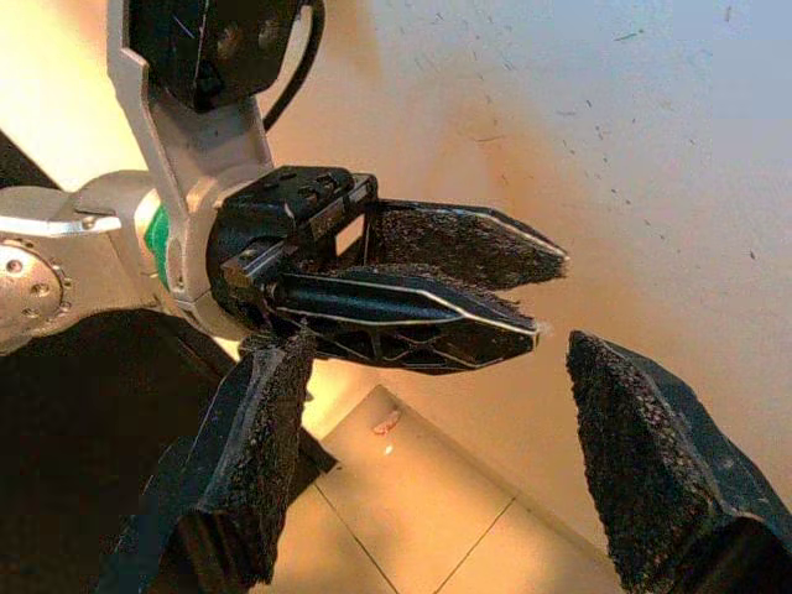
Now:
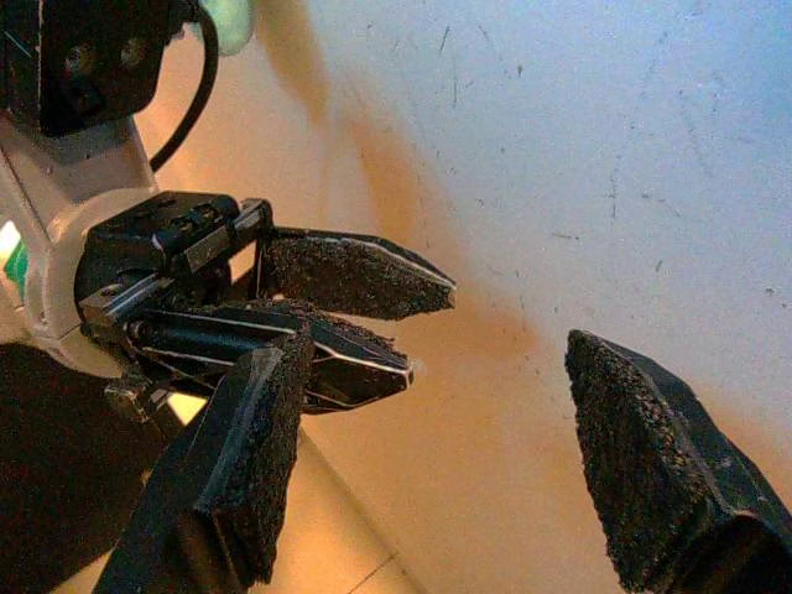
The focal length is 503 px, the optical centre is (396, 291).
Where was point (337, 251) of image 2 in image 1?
moved
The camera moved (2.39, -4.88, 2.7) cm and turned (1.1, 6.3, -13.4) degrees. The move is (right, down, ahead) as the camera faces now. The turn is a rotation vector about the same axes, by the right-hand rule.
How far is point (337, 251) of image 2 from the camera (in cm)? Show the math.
Match in image 1: it moved, so can't triangulate
Estimated depth ~ 16.7 cm
